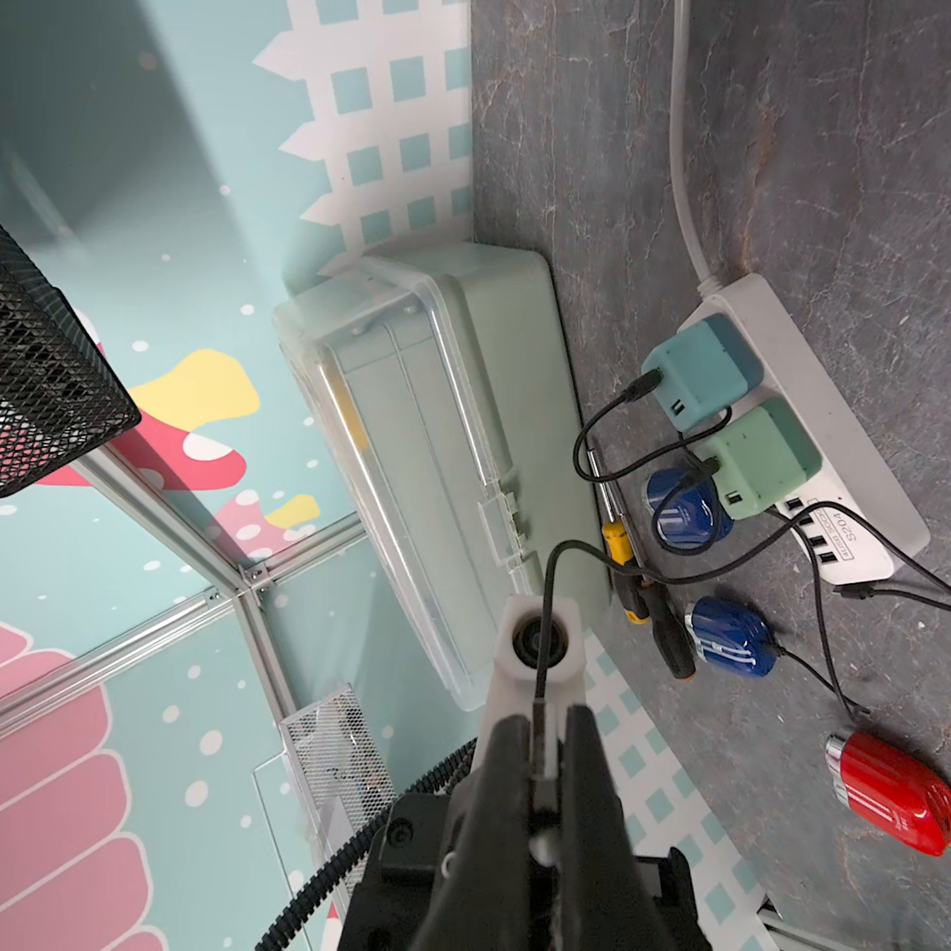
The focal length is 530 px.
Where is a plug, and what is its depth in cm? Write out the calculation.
Position in the image: (711, 368)
Opposite edges: (658, 399), (745, 342)
Apparent span = √((745 − 658)² + (399 − 342)²) = 104 px
Actual span ≈ 5.1 cm
Distance = focal length × actual span / apparent span = 530 × 5.1 / 104 = 26.0 cm
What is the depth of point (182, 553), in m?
0.678
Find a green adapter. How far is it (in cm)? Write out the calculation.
Position in the image: (764, 450)
Opposite edges: (716, 487), (804, 430)
Apparent span = √((804 − 716)² + (487 − 430)²) = 105 px
Actual span ≈ 5.0 cm
Distance = focal length × actual span / apparent span = 530 × 5.0 / 105 = 25.2 cm
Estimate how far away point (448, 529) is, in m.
0.487
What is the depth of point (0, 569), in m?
0.586
